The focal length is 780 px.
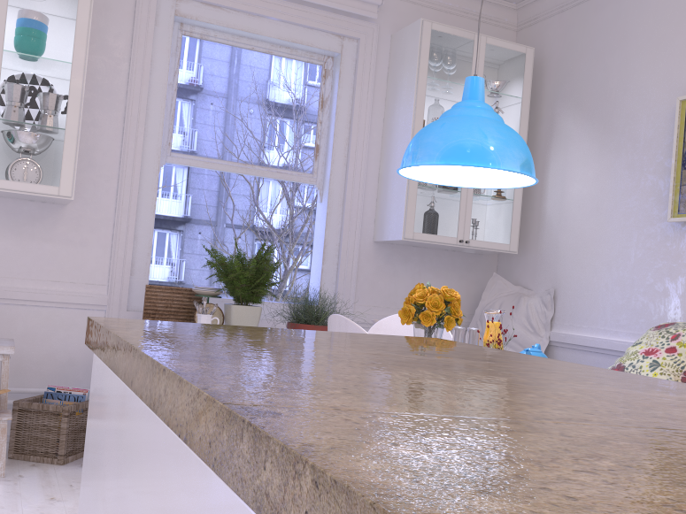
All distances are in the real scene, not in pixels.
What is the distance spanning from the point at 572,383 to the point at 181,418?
44cm

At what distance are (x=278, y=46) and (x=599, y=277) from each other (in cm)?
235

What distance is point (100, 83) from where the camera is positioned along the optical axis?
4278mm

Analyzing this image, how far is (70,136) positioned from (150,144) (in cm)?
63

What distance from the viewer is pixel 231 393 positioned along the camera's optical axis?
556 mm

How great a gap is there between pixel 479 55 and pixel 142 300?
246cm

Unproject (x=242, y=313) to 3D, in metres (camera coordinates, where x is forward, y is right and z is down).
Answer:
(3.97, -0.51, 0.29)

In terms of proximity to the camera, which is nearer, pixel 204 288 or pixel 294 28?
pixel 204 288

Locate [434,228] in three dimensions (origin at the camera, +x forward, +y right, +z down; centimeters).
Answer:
(464, 54, -17)

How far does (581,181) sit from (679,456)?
4332 millimetres

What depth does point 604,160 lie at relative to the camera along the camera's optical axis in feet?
14.5

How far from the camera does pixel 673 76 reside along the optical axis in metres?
4.00

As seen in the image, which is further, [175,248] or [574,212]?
[175,248]

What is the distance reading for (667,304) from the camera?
3879 millimetres

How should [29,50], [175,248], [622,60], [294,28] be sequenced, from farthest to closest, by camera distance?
[175,248] > [294,28] > [622,60] > [29,50]

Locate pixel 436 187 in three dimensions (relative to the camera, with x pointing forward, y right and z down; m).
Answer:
(4.64, 0.56, -0.41)

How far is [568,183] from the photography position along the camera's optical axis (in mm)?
4685

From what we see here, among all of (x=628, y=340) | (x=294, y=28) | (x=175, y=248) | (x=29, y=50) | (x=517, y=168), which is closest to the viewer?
(x=517, y=168)

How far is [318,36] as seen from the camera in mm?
4810

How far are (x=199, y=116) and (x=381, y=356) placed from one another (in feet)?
12.7

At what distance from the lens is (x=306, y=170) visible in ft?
16.1

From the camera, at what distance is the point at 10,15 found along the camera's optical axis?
3.74m

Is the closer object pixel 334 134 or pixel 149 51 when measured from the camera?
pixel 149 51
